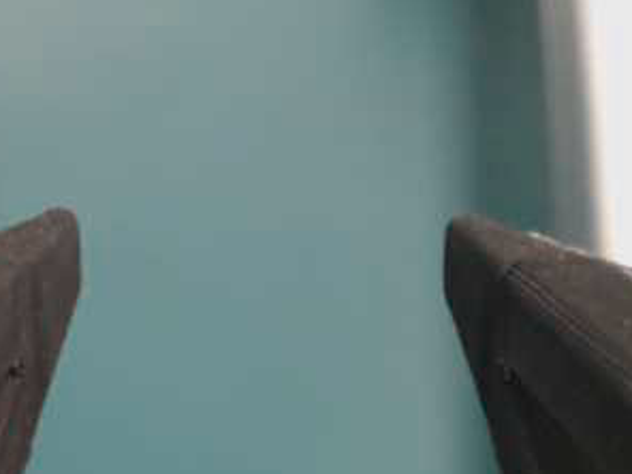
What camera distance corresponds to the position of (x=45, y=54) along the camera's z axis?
27.7 centimetres

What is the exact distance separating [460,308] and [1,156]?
0.136 meters

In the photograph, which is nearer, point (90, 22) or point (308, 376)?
point (308, 376)

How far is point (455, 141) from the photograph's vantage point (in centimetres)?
28.3

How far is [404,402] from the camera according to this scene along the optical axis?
26.2cm

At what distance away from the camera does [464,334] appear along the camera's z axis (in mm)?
158

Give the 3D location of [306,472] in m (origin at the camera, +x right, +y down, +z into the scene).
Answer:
(-0.002, 0.044, 0.254)

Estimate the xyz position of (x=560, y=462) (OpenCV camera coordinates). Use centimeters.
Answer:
(2.4, 2.2, 13.6)

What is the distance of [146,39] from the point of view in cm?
28.1

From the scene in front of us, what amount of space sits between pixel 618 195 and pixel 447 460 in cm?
6.7

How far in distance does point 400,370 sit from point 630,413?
0.529 feet

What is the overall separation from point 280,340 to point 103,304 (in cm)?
3.5

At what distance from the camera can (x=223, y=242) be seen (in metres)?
0.268

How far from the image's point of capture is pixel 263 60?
0.930 ft

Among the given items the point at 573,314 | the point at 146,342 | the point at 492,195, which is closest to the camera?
the point at 573,314

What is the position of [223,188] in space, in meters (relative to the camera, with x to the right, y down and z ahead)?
(-0.019, -0.010, 0.272)

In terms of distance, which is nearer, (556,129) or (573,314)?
(573,314)

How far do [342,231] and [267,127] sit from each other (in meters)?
0.027

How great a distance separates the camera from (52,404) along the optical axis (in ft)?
0.827

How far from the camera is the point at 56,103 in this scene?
274 mm

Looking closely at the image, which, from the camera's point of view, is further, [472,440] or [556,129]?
[556,129]

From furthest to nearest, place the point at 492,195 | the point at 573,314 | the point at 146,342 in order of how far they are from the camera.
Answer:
the point at 492,195
the point at 146,342
the point at 573,314

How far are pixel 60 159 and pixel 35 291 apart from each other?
0.120 metres
